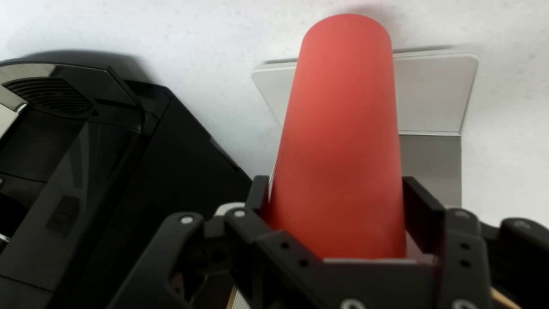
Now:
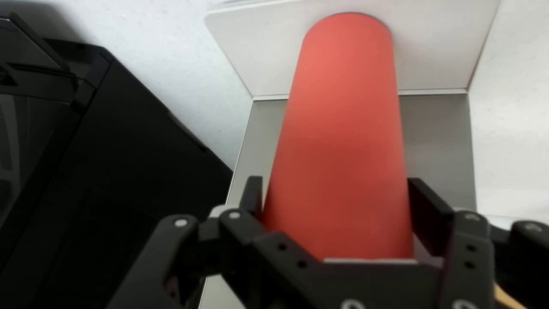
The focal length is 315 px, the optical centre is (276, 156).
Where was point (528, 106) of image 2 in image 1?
[518, 146]
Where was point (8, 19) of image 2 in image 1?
[105, 70]
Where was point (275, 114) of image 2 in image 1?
hidden
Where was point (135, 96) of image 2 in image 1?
[186, 125]
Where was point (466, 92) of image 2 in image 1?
[459, 134]
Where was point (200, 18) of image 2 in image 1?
[247, 72]
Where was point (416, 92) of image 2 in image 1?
[418, 132]
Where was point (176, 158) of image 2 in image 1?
[214, 176]
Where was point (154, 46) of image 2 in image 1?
[207, 88]
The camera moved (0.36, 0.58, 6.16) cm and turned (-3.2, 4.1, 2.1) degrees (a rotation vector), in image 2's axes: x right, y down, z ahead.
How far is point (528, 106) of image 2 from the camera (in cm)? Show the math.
In image 1: (518, 146)
Lens distortion: small
Corrected for the turn = (518, 146) rotated by (3.2, -4.1, -2.1) degrees = (484, 121)
Disparity in x = 484 - 528 = -44 px
Pixels from centre = 484 - 276 = 208 px
Depth = (focal length × move right - pixels from centre × move ahead) / disparity = (315 × 0.36 - 208 × 6.16) / (-44) = (113.4 - 1281.28) / (-44) = -1167.88 / (-44) = 26.5 cm
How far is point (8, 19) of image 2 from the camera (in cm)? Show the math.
In image 1: (105, 70)
Lens distortion: small
Corrected for the turn = (105, 70) rotated by (3.2, -4.1, -2.1) degrees = (68, 54)
Disparity in x = 68 - 8 = 60 px
Pixels from centre = 68 - 276 = -208 px
Depth = (focal length × move right - pixels from centre × move ahead) / disparity = (315 × 0.36 - (-208) × 6.16) / 60 = (113.4 - (-1281.28)) / 60 = 1394.68 / 60 = 23.2 cm
